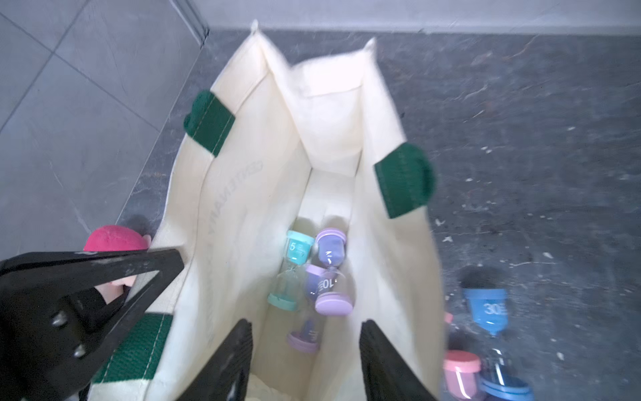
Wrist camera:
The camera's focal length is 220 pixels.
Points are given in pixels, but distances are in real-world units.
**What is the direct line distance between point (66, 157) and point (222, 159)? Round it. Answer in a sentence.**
The segment joining point (66, 157) and point (222, 159) has a length of 46 cm.

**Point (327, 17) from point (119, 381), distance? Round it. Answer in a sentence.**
The vector from point (327, 17) to point (119, 381) has a length of 61 cm.

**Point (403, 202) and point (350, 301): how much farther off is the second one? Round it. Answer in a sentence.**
The distance from the camera to point (350, 301) exceeds that to point (403, 202) by 12 cm.

